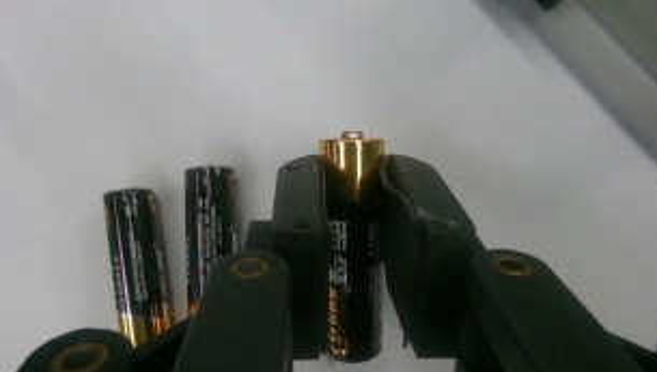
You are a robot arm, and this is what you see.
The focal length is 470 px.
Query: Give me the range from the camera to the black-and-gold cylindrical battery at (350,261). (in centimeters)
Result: I'd estimate 9.9 centimeters.
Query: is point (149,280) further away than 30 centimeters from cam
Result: no
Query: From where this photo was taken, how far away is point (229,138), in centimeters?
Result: Close to 13.9 centimeters.
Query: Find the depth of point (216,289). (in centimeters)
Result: Close to 6.8 centimeters.
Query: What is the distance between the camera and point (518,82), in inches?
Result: 5.1 inches.
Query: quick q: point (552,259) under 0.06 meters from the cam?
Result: no
